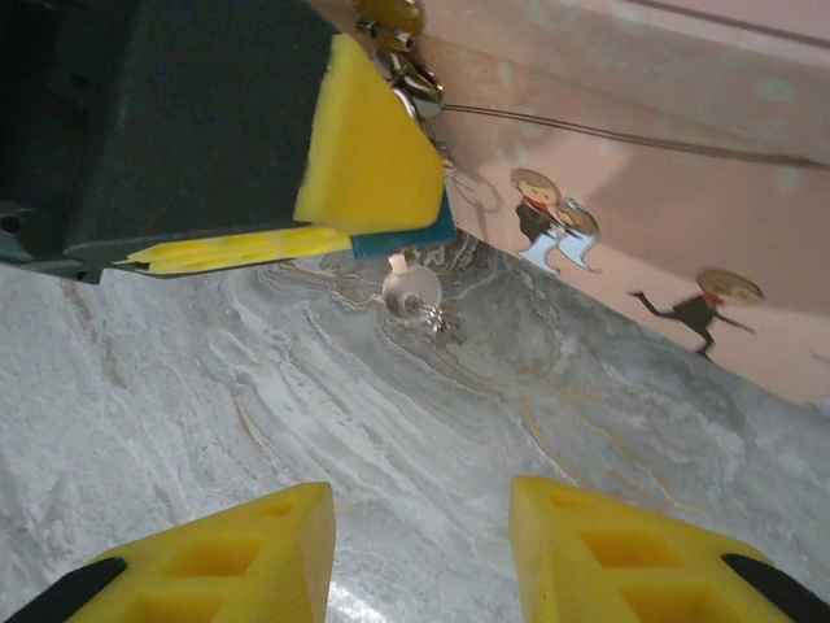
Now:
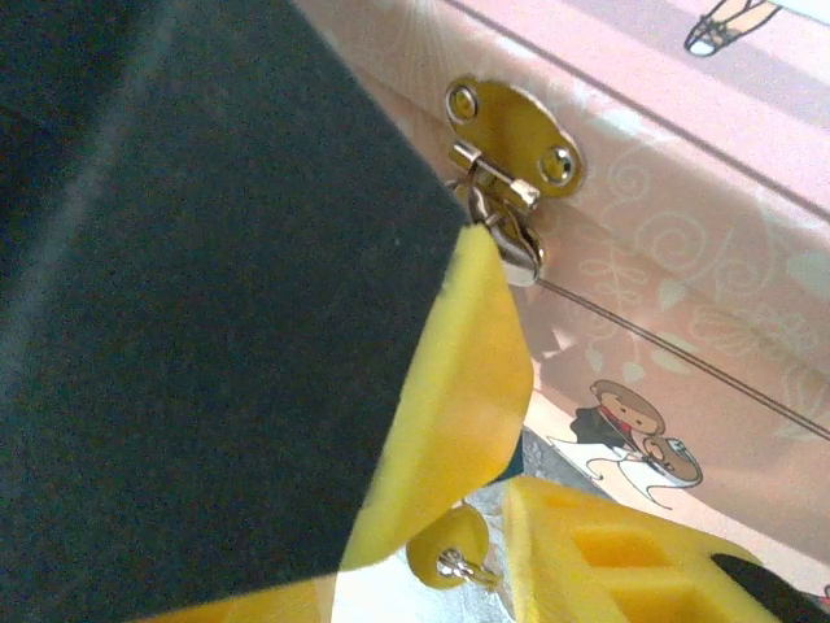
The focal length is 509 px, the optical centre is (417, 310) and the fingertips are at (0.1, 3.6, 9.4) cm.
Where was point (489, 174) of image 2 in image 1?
[380, 33]
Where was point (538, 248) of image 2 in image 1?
[437, 83]
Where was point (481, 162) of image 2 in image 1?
[375, 27]
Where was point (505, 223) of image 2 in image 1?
[409, 70]
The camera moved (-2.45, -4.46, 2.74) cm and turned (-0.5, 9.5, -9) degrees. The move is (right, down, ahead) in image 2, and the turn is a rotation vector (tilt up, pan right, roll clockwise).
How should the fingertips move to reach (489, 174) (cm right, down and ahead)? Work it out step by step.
In image 1: (380, 33)
Lens distortion: small
Corrected for the turn = (380, 33) rotated by (0.5, -9.5, 9) degrees = (339, 13)
Shift in y = 13 − 174 = -161 px
Pixels from centre = 13 − 310 = -297 px
Depth = (focal length × move down − pixels from centre × move ahead) ÷ shift = (509 × (-4.46) − (-297) × 2.74) ÷ (-161) = (-2270.14 − (-813.78)) ÷ (-161) = -1456.36 ÷ (-161) = 9.0 cm
Right of the camera = (x − centre x) × depth ÷ focal length = (489 − 417) × 9.0 ÷ 509 = 1.3 cm
Down from the camera = (y − centre y) × depth ÷ focal length = (174 − 310) × 9.0 ÷ 509 = -2.4 cm
From the fingertips = (right, down, depth) − fingertips = (1.3, -2.4, 9.0) − (0.1, 3.6, 9.4) = (1.2, -6.0, -0.4) cm
Would the fingertips close on that exact spot? no
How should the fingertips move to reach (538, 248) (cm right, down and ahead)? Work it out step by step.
In image 1: (437, 83)
Lens distortion: small
Corrected for the turn = (437, 83) rotated by (0.5, -9.5, 9) degrees = (389, 77)
Shift in y = 77 − 248 = -171 px
Pixels from centre = 77 − 310 = -233 px
Depth = (focal length × move down − pixels from centre × move ahead) ÷ shift = (509 × (-4.46) − (-233) × 2.74) ÷ (-171) = (-2270.14 − (-638.42)) ÷ (-171) = -1631.72 ÷ (-171) = 9.5 cm
Right of the camera = (x − centre x) × depth ÷ focal length = (538 − 417) × 9.5 ÷ 509 = 2.3 cm
Down from the camera = (y − centre y) × depth ÷ focal length = (248 − 310) × 9.5 ÷ 509 = -1.2 cm
From the fingertips = (right, down, depth) − fingertips = (2.3, -1.2, 9.5) − (0.1, 3.6, 9.4) = (2.2, -4.8, 0.1) cm
Would the fingertips close on that exact spot? no
